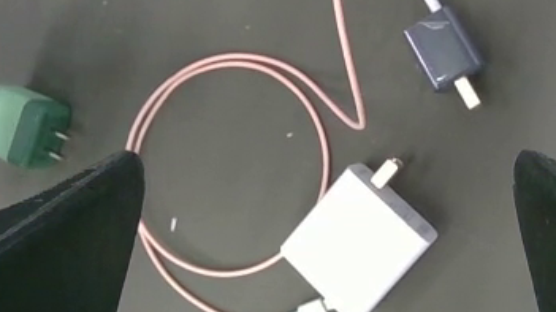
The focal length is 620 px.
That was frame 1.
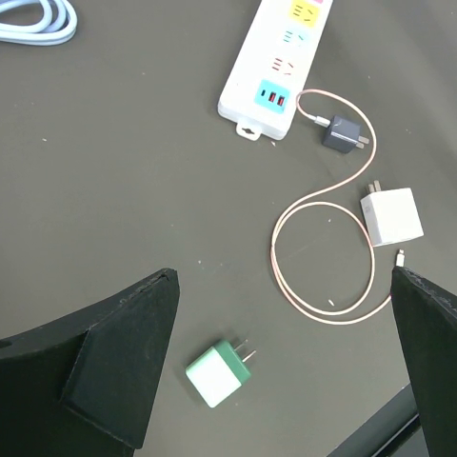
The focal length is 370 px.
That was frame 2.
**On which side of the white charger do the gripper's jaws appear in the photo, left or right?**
Left.

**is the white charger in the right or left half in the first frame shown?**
Right.

